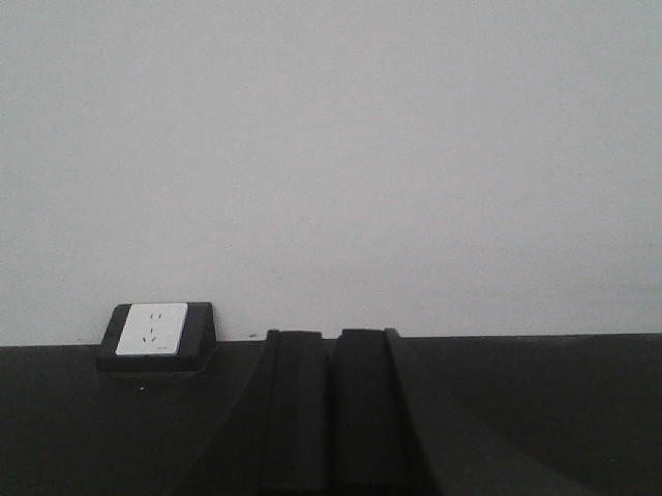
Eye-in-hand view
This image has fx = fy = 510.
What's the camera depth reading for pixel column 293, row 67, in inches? approx. 27.8in
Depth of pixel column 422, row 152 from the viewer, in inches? approx. 28.6in
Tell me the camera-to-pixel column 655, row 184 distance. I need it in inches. approx. 28.3in
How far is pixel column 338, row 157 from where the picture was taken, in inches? approx. 28.8in
